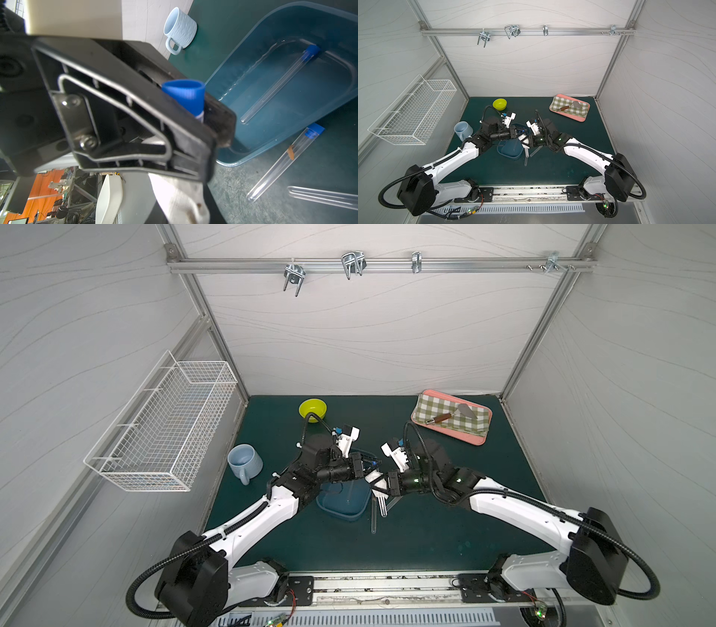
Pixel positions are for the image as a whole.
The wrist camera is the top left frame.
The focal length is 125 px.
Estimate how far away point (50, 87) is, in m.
0.060
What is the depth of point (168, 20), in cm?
45.3
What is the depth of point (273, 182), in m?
0.206
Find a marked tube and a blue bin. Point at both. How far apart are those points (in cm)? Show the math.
Marked tube: pixel (283, 164), depth ≈ 20.2 cm
Blue bin: pixel (243, 58), depth ≈ 25.3 cm
Difference across the image ≈ 18.4 cm
Depth difference = 25.3 − 20.2 = 5.1 cm
Total distance = √(difference across the image² + depth difference²) = √(18.4² + 5.1²) = 19.1 cm
